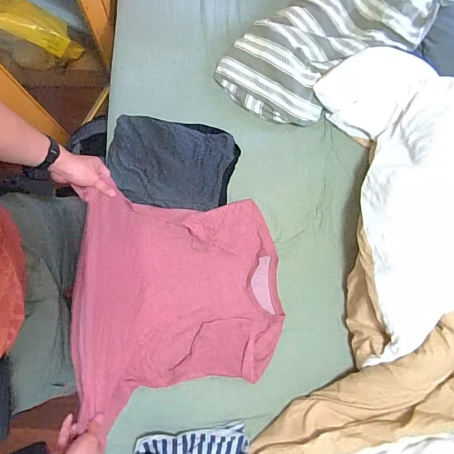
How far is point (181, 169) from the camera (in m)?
0.996
